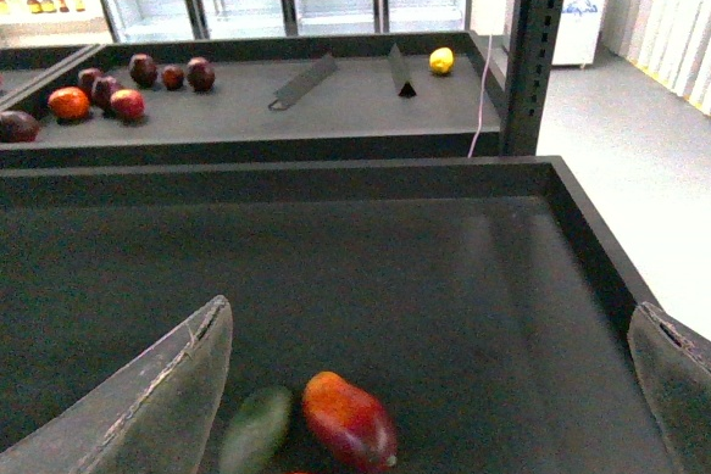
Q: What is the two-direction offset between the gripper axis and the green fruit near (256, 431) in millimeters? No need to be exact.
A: 136 mm to the left, 343 mm down
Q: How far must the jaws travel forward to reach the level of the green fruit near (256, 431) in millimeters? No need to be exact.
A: 214 mm
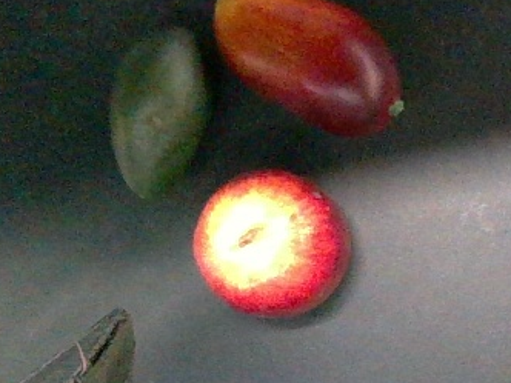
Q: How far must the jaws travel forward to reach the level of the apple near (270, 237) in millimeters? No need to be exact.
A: 168 mm
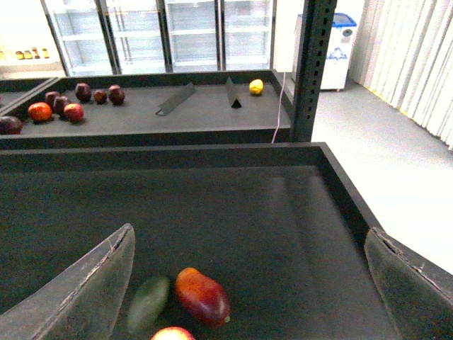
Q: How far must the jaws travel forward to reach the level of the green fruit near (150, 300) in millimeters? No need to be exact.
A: 218 mm
